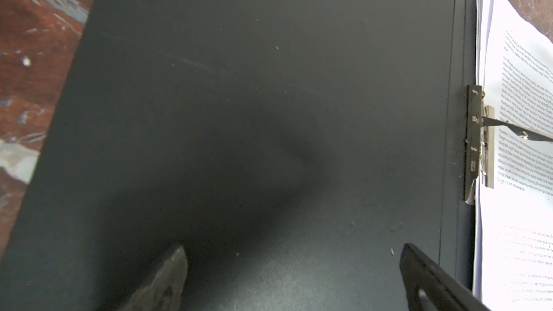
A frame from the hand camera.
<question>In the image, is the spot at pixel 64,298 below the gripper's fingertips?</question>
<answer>yes</answer>
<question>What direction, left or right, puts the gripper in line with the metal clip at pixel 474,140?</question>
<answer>right</answer>
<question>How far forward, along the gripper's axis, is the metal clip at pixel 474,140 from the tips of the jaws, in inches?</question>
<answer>4.1</answer>
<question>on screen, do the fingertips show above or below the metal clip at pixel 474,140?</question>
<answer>below</answer>
